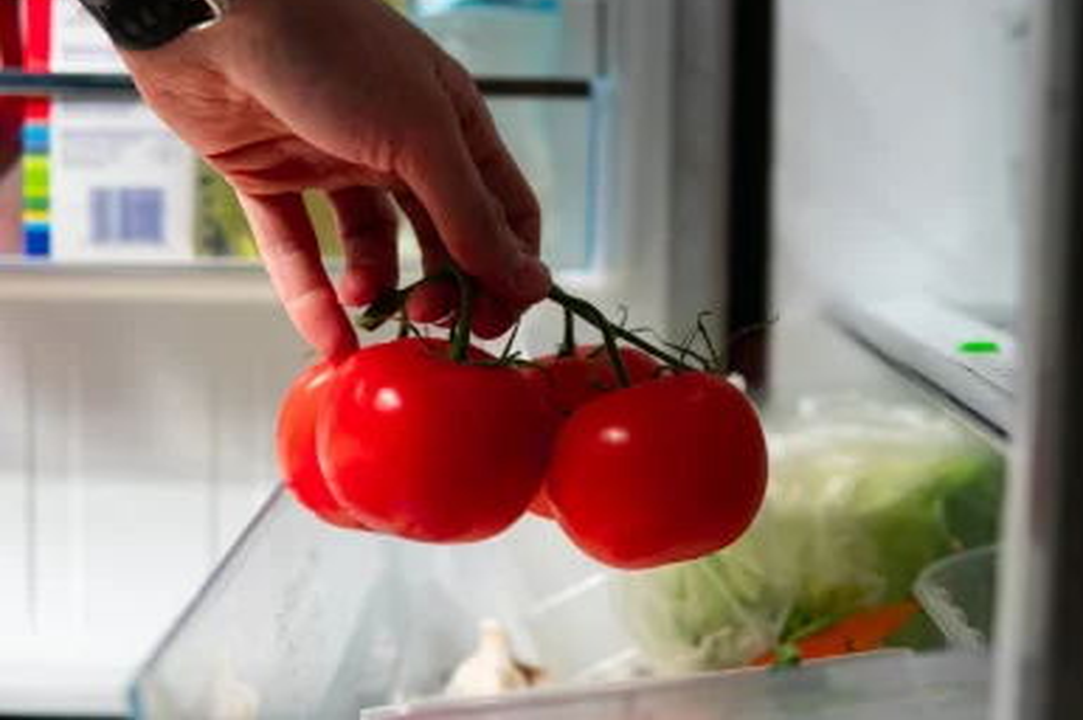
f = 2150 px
Would a ruler show the red tomato at pixel (434, 442) as wider than 3 centimetres?
1. No
2. Yes
=> 2.
